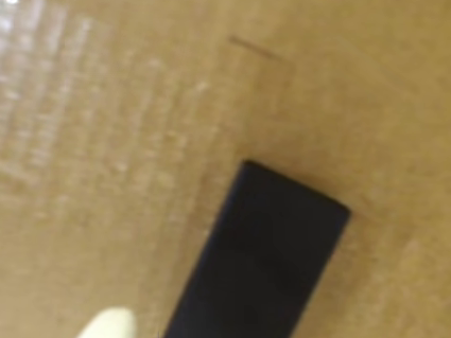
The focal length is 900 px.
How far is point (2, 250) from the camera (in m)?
0.176
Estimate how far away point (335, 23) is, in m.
0.173
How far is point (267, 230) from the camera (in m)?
0.161
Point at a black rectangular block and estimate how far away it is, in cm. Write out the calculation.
Location: (269, 248)
Endpoints: (202, 254), (306, 302)
Size in the image = sqrt((306 - 202)^2 + (302 - 254)^2) = 115 px
Actual size ≈ 2.0 cm
Distance from the camera = focal length * actual size / size in the image = 900 * 2.0 / 115 = 15.7 cm
